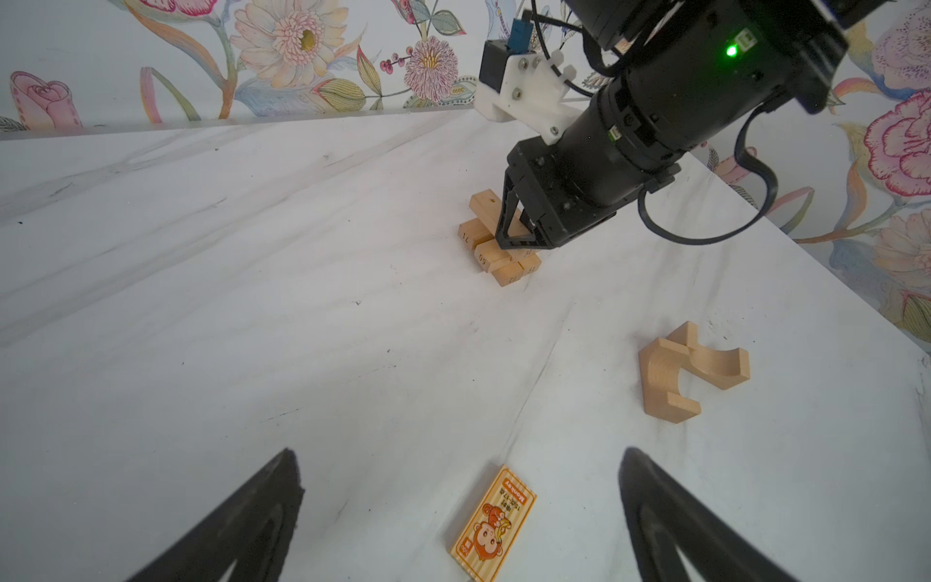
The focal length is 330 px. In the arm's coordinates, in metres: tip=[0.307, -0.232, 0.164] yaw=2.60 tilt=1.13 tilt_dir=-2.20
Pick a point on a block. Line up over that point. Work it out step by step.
Block: pixel (480, 550)
Where the gripper would land: (415, 518)
Offset right in the picture ≈ 0.039 m
Offset up in the picture ≈ -0.017 m
Picture right, in the arm's axes = (cos(yaw), sin(yaw)) = (cos(2.60), sin(2.60)) = (-0.857, 0.516)
Picture up, in the arm's axes = (-sin(yaw), cos(yaw)) = (-0.516, -0.857)
Move = offset right × picture right + offset up × picture up = 0.039 × (-0.857, 0.516) + (-0.017) × (-0.516, -0.857) = (-0.025, 0.035) m
Goal = tip + move = (0.307, -0.232) + (-0.025, 0.035) = (0.282, -0.197) m
Distance to move = √((-0.025)² + 0.035²) = 0.043 m
Already lined up (within 0.02 m)? 0.043 ≥ 0.02, so no
